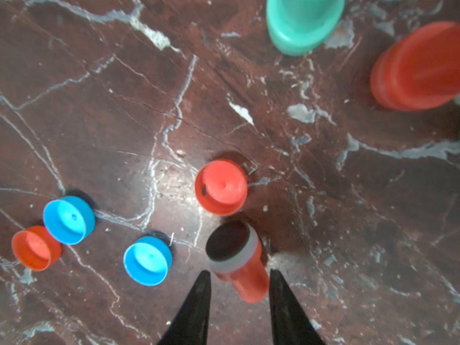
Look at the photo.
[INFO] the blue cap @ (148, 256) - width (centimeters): 2.7
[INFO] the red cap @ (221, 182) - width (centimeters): 2.7
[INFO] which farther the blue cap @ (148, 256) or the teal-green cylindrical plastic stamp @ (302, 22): blue cap
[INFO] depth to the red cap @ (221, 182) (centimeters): 9.9
